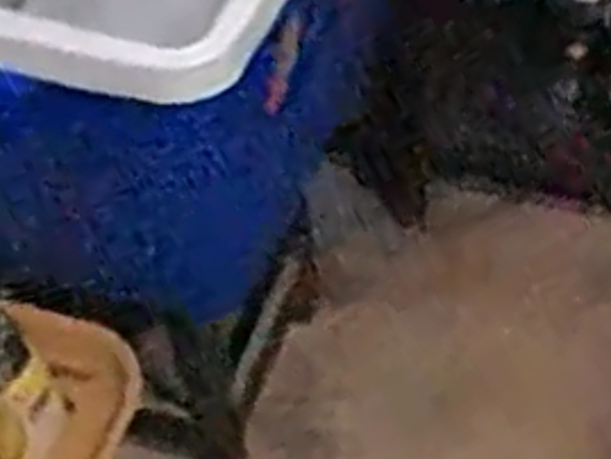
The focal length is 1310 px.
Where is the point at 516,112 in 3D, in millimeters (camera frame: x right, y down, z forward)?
(258, -143, 1590)

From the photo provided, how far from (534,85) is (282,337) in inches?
17.02

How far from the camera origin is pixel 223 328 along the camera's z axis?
1480 mm

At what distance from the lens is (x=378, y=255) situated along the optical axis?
1506 mm

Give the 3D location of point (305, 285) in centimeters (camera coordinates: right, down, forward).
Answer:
(0.2, 6.3, 148.9)

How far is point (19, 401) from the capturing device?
101.7cm

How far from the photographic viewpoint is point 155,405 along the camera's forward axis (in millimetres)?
1501

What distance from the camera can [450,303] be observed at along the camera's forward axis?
4.915ft

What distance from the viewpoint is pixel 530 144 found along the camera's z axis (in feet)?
5.224

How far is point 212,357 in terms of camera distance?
1489 millimetres

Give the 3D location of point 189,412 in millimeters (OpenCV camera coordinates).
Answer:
(-127, 206, 1510)

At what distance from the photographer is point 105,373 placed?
1.130 metres

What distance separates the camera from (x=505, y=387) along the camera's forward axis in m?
1.492
